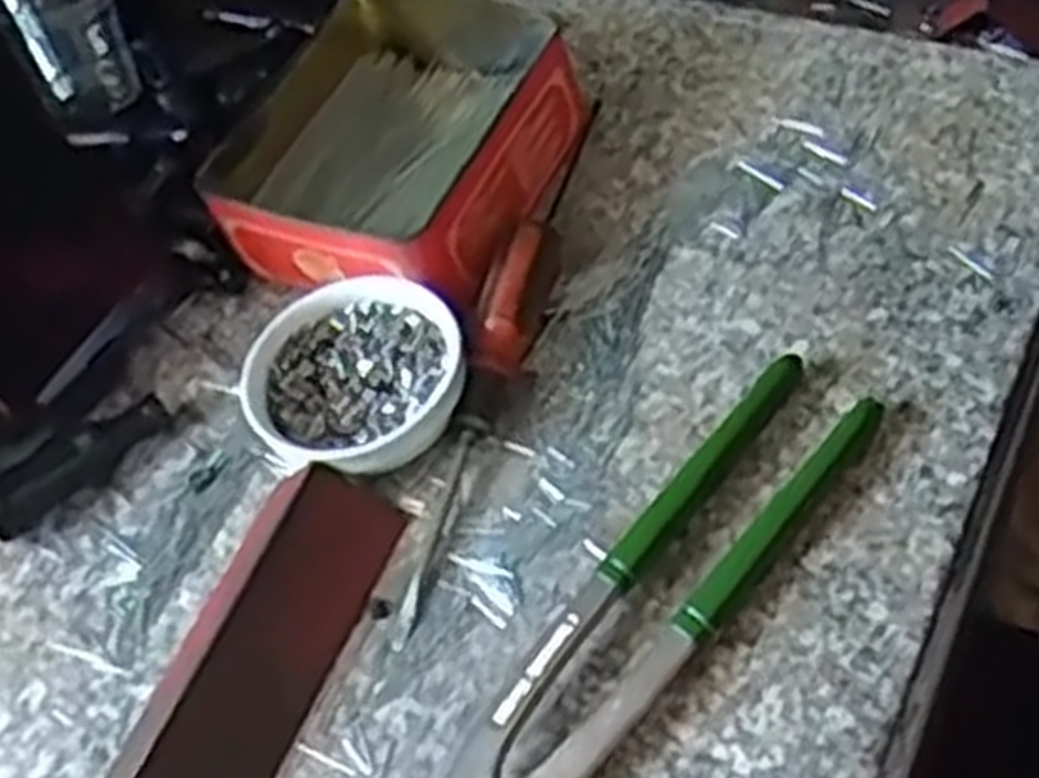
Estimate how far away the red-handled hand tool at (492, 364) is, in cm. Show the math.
Opposite edges: (527, 218), (417, 627)
Physical span parallel to the image plane ~ 13.9 cm
Apparent span = sqrt((527 - 417)**2 + (627 - 218)**2) = 424 px
Focal length ~ 1340 px
Distance = focal length * physical span / apparent span = 1340 * 13.9 / 424 = 43.9 cm
